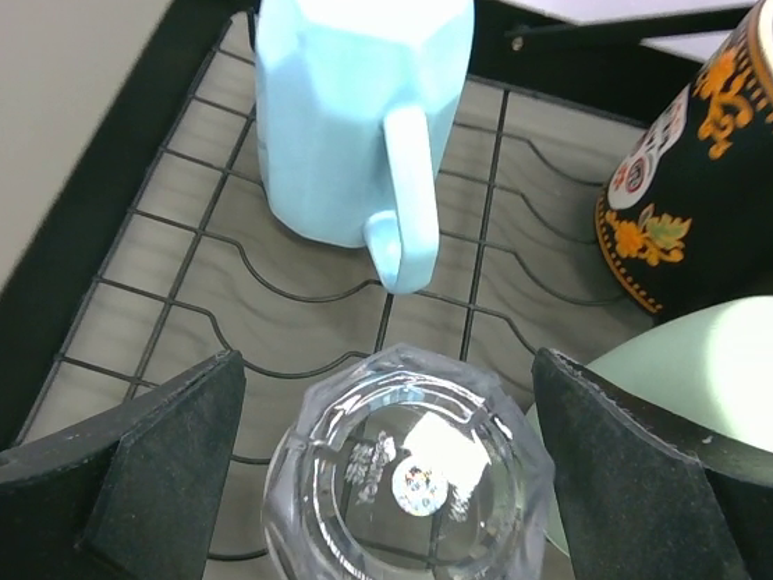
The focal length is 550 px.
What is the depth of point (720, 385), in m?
0.129
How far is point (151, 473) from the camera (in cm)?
9.4
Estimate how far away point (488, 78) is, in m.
0.301
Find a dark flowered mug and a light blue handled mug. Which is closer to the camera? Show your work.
Dark flowered mug: pixel (712, 202), depth ≈ 19.7 cm
Light blue handled mug: pixel (362, 38), depth ≈ 15.9 cm
Comparison: 15.9 < 19.7
Closer: light blue handled mug
